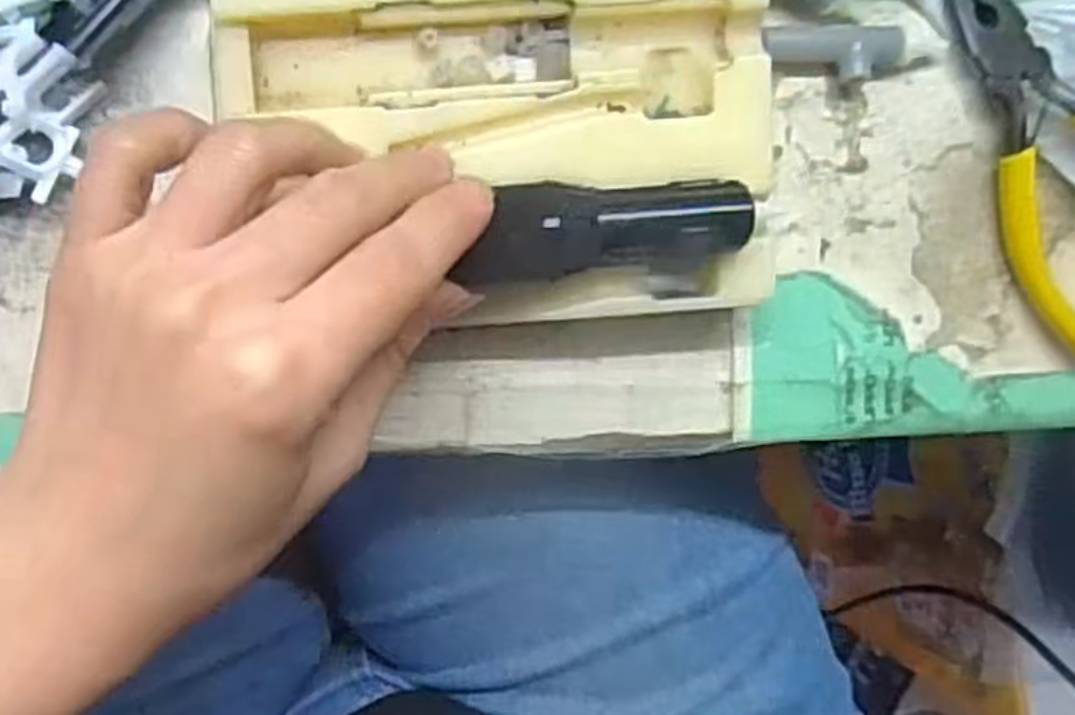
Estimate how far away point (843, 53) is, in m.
0.255
